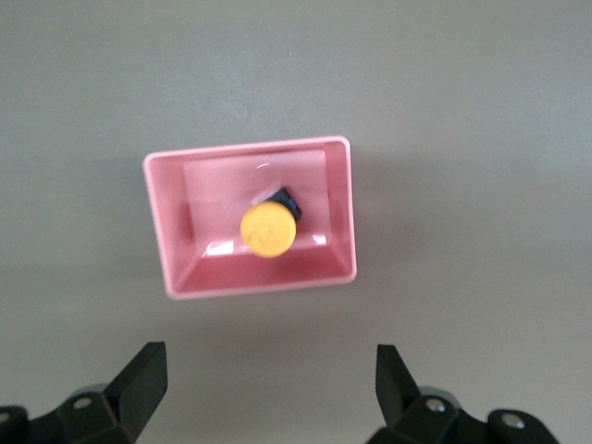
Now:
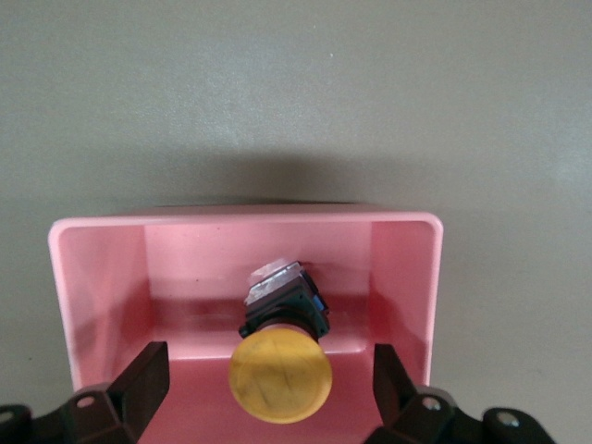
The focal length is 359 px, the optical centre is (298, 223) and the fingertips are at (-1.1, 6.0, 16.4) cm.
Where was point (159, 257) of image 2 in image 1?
[194, 189]
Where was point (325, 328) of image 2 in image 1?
[297, 217]
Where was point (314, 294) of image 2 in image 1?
[290, 198]
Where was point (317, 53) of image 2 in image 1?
[281, 52]
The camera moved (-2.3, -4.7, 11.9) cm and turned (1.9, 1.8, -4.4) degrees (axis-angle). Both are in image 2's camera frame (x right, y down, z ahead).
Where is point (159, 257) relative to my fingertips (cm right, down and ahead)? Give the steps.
In image 1: (194, 189)
Lens distortion: small
Without the rotation = (194, 189) rotated by (-1.9, -1.8, 4.4) degrees = (184, 192)
Disparity in y = 192 − 257 = -65 px
Pixels from centre = 192 − 223 = -31 px
Depth = (focal length × move down − pixels from centre × move ahead) ÷ disparity = (359 × (-4.7) − (-31) × 11.9) ÷ (-65) = (-1687.3 − (-368.9)) ÷ (-65) = -1318.4 ÷ (-65) = 20.3 cm
Right of the camera = (x − centre x) × depth ÷ focal length = (159 − 298) × 20.3 ÷ 359 = -7.9 cm
Down from the camera = (y − centre y) × depth ÷ focal length = (257 − 223) × 20.3 ÷ 359 = 1.9 cm
Offset = (right, down, depth) − fingertips = (-7.9, 1.9, 20.3) − (-1.1, 6.0, 16.4) = (-6.8, -4.1, 3.9) cm
Is that point where the fingertips would close? no
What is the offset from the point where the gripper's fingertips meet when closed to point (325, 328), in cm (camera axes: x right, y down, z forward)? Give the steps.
In image 1: (297, 217)
Lens distortion: small
Without the rotation = (297, 217) rotated by (-1.9, -1.8, 4.4) degrees = (286, 228)
Disparity in y = 228 − 328 = -100 px
Pixels from centre = 228 − 223 = 5 px
Depth = (focal length × move down − pixels from centre × move ahead) ÷ disparity = (359 × (-4.7) − 5 × 11.9) ÷ (-100) = (-1687.3 − 59.5) ÷ (-100) = -1746.8 ÷ (-100) = 17.5 cm
Right of the camera = (x − centre x) × depth ÷ focal length = (325 − 298) × 17.5 ÷ 359 = 1.3 cm
Down from the camera = (y − centre y) × depth ÷ focal length = (328 − 223) × 17.5 ÷ 359 = 5.1 cm
Offset = (right, down, depth) − fingertips = (1.3, 5.1, 17.5) − (-1.1, 6.0, 16.4) = (2.4, -0.9, 1.1) cm
Is that point where the fingertips would close? maybe
